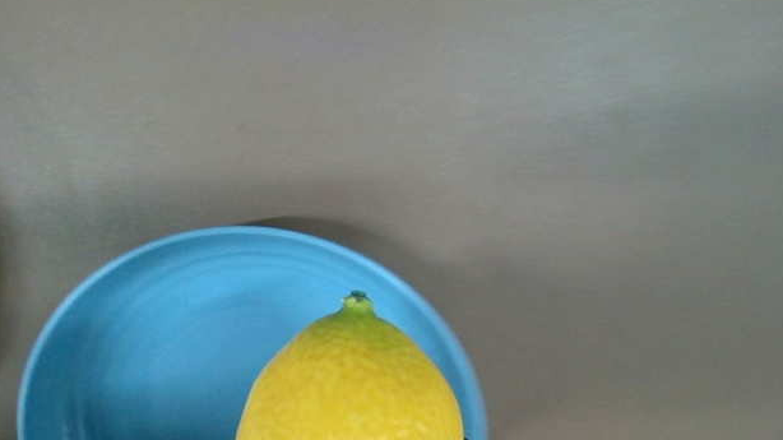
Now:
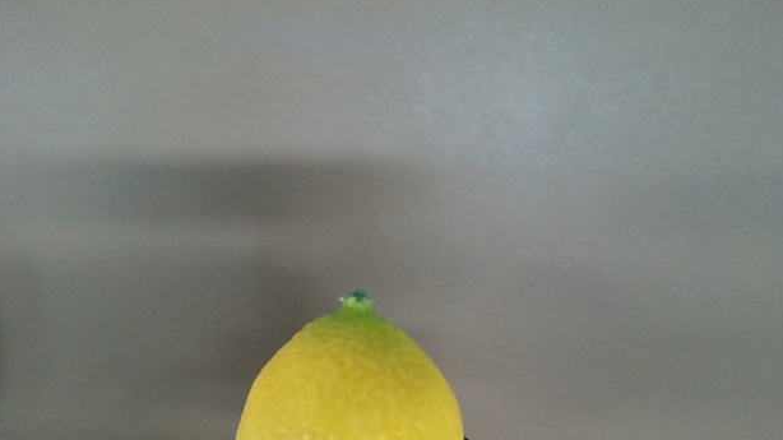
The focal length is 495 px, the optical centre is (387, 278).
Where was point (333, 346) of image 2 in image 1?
moved
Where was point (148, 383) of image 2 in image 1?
[688, 415]
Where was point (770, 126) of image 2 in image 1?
out of view
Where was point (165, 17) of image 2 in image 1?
out of view
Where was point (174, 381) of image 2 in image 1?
[716, 409]
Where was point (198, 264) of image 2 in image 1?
[761, 270]
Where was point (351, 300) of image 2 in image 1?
moved
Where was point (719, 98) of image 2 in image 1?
out of view
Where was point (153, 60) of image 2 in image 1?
[738, 44]
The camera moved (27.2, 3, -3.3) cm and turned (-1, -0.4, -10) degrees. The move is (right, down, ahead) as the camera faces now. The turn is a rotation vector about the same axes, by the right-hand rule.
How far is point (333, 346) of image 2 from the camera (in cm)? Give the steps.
Same point in image 1: it moved, so can't triangulate
Estimated depth ≈ 12.3 cm
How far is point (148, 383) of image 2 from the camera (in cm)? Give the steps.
Same point in image 1: (688, 415)
Lens distortion: small
Without the rotation = (688, 415) rotated by (1, 0.4, 10) degrees = (663, 457)
Shift in x = 663 − 148 = 515 px
Pixels from centre = 663 − 387 = 276 px
Depth = (focal length × move right − pixels from centre × move ahead) ÷ shift = (495 × 27.2 − 276 × (-3.3)) ÷ 515 = (13464 − (-910.8)) ÷ 515 = 14374.8 ÷ 515 = 27.9 cm
